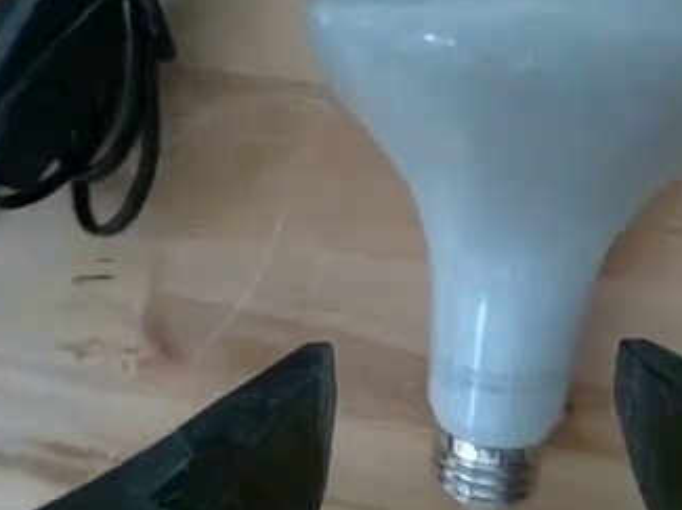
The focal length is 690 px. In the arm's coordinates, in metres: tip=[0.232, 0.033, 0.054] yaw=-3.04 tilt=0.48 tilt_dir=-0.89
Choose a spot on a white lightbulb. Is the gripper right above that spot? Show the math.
White lightbulb: at (536, 110)
Going straight down, the gripper lands at: (520, 350)
Offset right in the picture ~ 0.008 m
Offset up in the picture ~ 0.040 m
Picture right, in the arm's axes = (cos(yaw), sin(yaw)) = (cos(-3.04), sin(-3.04)) = (-0.995, -0.101)
Picture up, in the arm's axes = (-sin(yaw), cos(yaw)) = (0.101, -0.995)
Move = offset right * picture right + offset up * picture up = 0.008 * (-0.995, -0.101) + 0.040 * (0.101, -0.995) = (-0.004, -0.041) m
Goal = tip + move = (0.232, 0.033) + (-0.004, -0.041) = (0.228, -0.008) m
Distance to move = sqrt((-0.004)**2 + (-0.041)**2) = 0.041 m
Lined up (within 0.02 m)? 0.041 >= 0.02, so no
